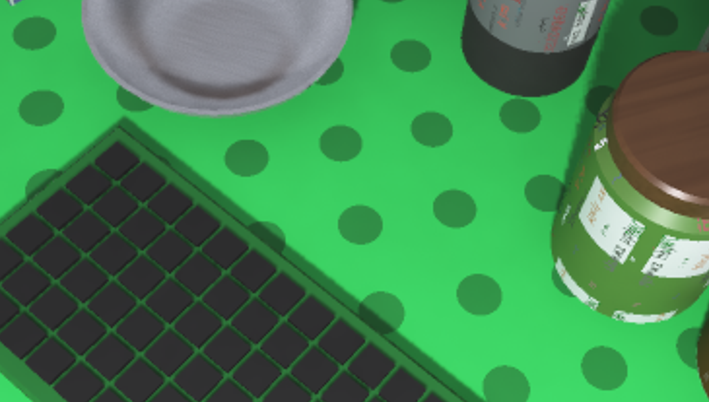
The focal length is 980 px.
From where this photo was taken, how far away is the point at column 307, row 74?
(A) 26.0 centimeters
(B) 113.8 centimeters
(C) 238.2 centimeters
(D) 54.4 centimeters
D
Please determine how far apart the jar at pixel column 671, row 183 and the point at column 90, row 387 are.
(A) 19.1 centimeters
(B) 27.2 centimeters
B
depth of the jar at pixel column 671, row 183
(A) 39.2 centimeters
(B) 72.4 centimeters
A
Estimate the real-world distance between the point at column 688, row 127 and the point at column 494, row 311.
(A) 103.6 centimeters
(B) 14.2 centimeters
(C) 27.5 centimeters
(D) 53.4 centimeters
B
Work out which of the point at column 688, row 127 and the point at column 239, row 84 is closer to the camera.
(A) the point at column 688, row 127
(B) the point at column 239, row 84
A
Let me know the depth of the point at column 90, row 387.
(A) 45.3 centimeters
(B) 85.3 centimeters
A
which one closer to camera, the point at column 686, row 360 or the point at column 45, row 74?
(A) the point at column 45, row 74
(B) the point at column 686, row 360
B
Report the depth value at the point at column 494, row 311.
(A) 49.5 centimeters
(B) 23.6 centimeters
A
